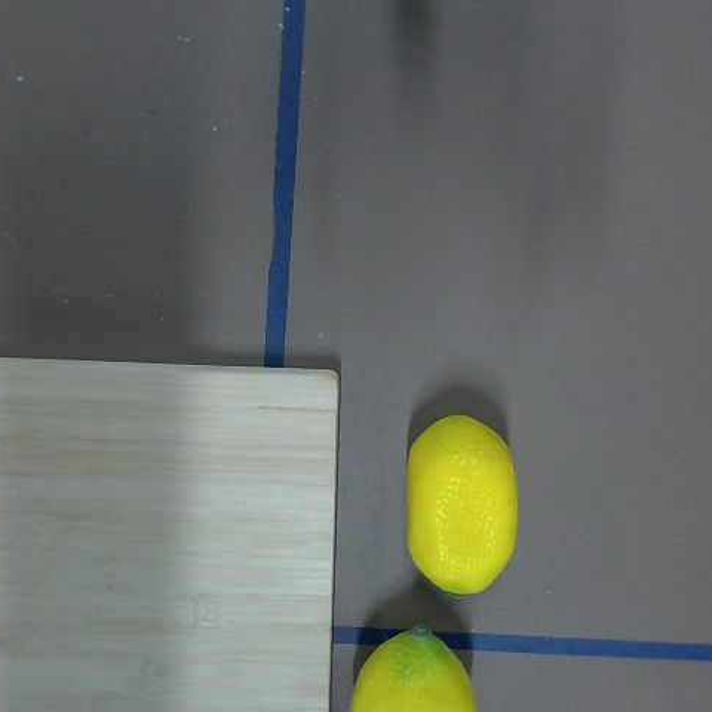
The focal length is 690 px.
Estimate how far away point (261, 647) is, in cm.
34.6
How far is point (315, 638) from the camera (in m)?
0.347
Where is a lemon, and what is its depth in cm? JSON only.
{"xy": [413, 674], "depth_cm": 32.0}
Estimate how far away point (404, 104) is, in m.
0.324
